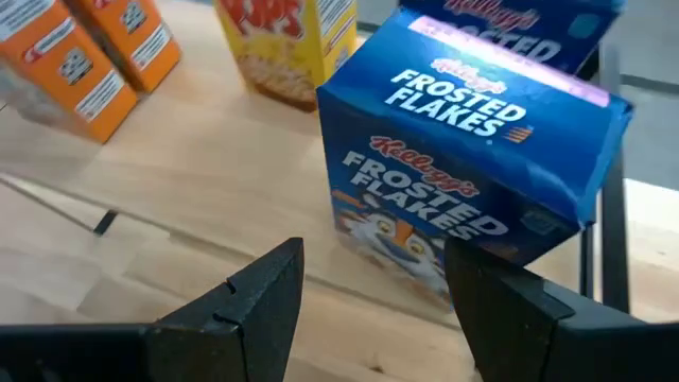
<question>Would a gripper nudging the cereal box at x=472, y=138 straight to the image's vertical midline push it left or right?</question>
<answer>Left</answer>
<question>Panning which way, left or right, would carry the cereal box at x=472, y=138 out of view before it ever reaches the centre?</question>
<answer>Left</answer>
